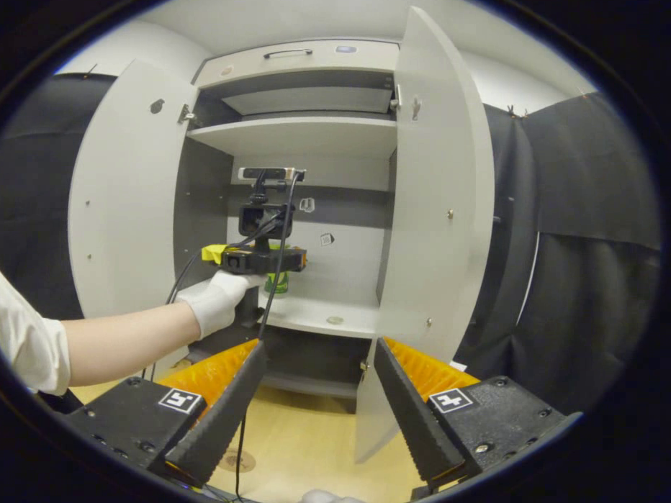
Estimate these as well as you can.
depth separation pixel (399, 301) to pixel (170, 208): 111 millimetres.
camera range to pixel (385, 109): 553 millimetres.
pixel (426, 335) distance from lens: 174 millimetres.
pixel (466, 132) depth from viewpoint: 120 millimetres.
